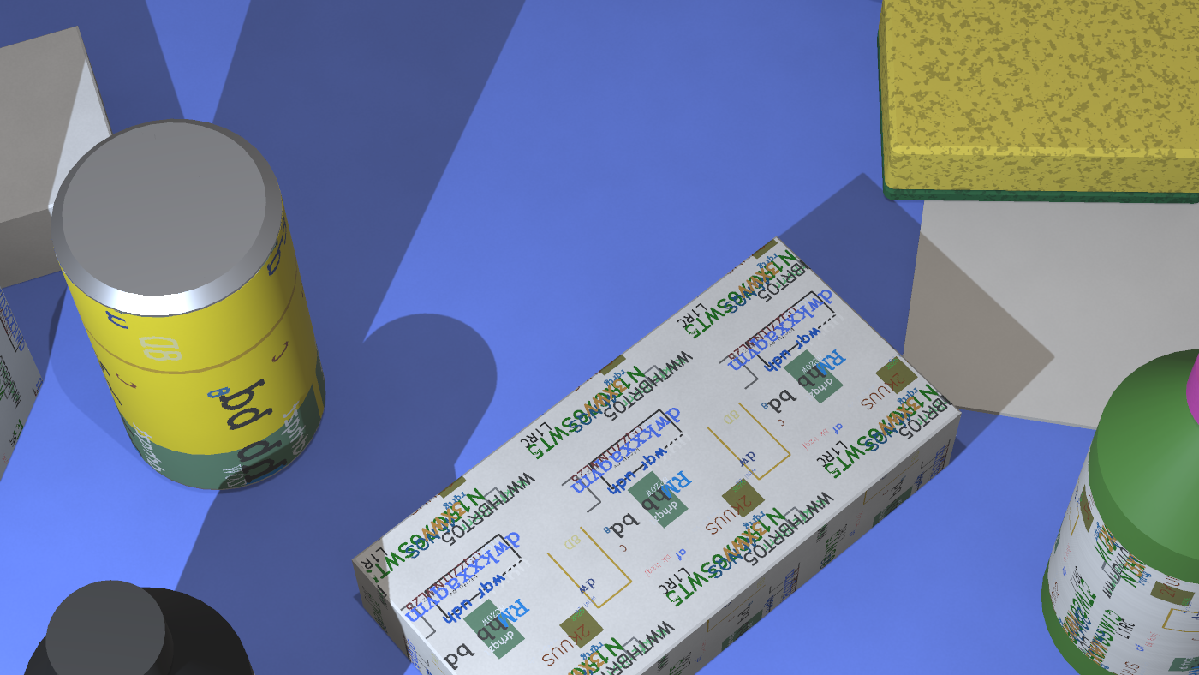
Question: What depth does the camera see the box at (667, 491) at? Round it. Reply in plain English.
Answer: 75 cm, roughly.

Question: what is distance of the can at (193, 301) to the camera
Round it. Reply in plain English.
Answer: 69 cm from the camera.

Question: What's the depth of the surface at (362, 400) in this frame? Round it. Reply in plain English.
Answer: 81 cm or so.

